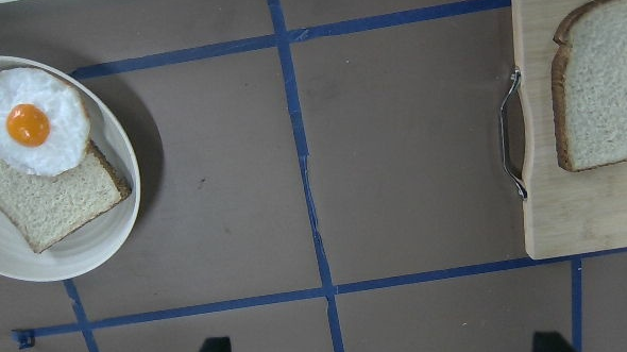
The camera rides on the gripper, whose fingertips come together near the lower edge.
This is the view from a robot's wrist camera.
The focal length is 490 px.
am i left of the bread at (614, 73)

yes

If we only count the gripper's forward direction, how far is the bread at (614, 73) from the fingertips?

approximately 24.4 centimetres

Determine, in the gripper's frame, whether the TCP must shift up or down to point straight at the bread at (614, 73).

up

